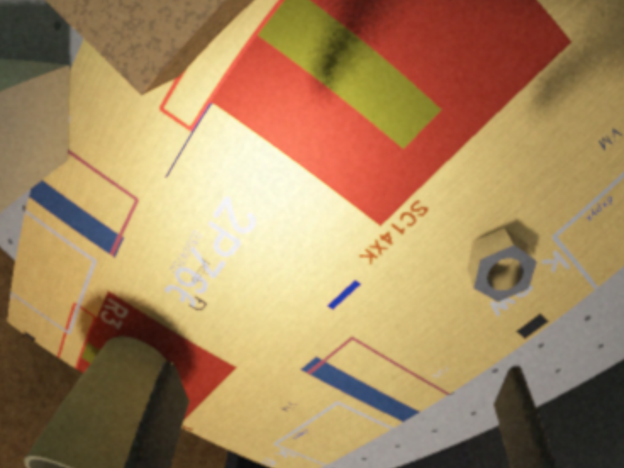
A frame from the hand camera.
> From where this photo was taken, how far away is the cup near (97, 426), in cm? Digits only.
20.0
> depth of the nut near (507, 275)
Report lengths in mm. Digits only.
207
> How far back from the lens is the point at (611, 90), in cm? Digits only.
15.4
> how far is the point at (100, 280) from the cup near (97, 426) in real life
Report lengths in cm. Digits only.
9.3
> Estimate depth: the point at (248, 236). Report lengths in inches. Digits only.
8.6
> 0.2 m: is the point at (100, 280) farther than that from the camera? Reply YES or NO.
YES.
